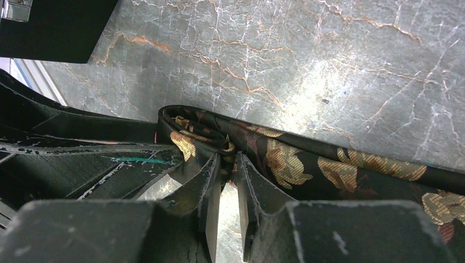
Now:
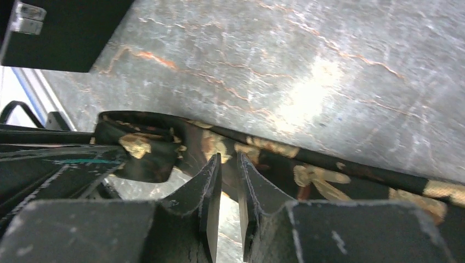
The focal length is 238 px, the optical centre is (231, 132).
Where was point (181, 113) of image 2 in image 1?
[177, 99]
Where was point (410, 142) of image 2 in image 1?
[428, 114]
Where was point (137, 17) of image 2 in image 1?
[130, 0]
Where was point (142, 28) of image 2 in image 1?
[135, 11]
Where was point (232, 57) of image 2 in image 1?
[226, 34]
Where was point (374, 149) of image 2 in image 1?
[384, 125]
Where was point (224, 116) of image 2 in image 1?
[220, 99]
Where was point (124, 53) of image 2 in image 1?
[119, 40]
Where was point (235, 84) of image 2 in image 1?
[230, 63]
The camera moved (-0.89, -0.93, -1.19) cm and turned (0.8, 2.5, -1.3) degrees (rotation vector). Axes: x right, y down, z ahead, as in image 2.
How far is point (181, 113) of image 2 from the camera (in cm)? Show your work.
Match in image 1: (177, 99)
Lens distortion: small
Corrected for the turn = (177, 99) rotated by (-0.8, -2.5, 1.3) degrees = (167, 101)
Disparity in x = 167 - 181 = -14 px
Pixels from centre = 167 - 231 = -64 px
Depth = (focal length * move right - pixels from centre * move ahead) / disparity = (238 * (-0.89) - (-64) * (-1.19)) / (-14) = (-211.82 - 76.16) / (-14) = -287.98 / (-14) = 20.6 cm
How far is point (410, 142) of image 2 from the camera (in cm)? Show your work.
Match in image 1: (428, 114)
Lens distortion: small
Corrected for the turn = (428, 114) rotated by (-0.8, -2.5, 1.3) degrees = (411, 122)
Disparity in y = 122 - 142 = -20 px
Pixels from centre = 122 - 132 = -10 px
Depth = (focal length * move down - pixels from centre * move ahead) / disparity = (238 * (-0.93) - (-10) * (-1.19)) / (-20) = (-221.34 - 11.9) / (-20) = -233.24 / (-20) = 11.7 cm
